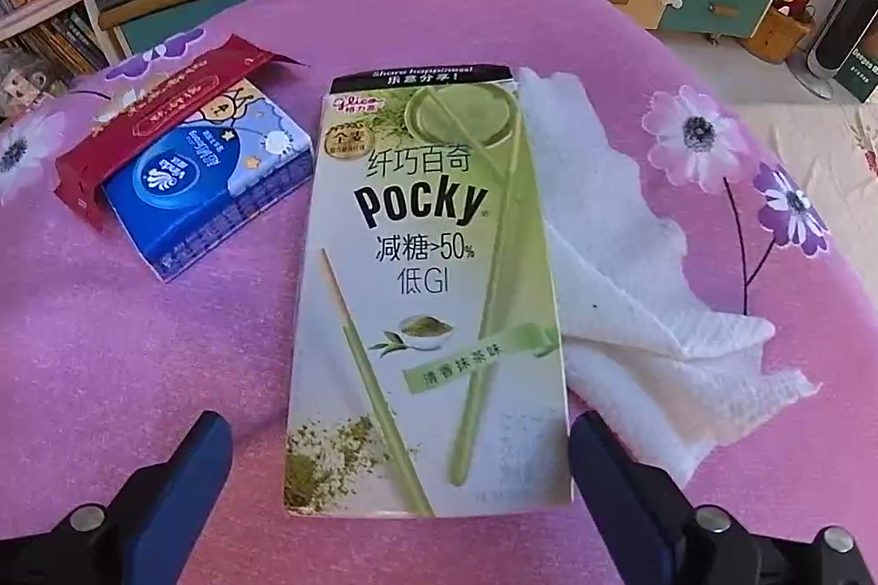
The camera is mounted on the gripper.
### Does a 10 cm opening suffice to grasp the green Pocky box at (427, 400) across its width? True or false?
True.

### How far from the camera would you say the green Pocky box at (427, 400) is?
12.4 cm.

